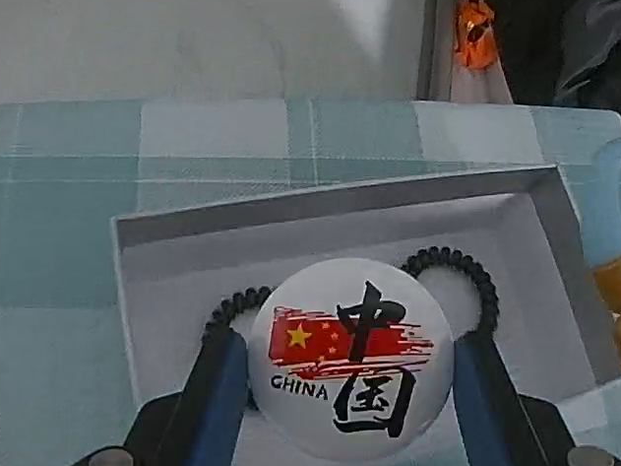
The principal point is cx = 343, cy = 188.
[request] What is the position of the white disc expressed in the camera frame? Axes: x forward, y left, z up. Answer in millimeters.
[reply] (118, -1, -29)
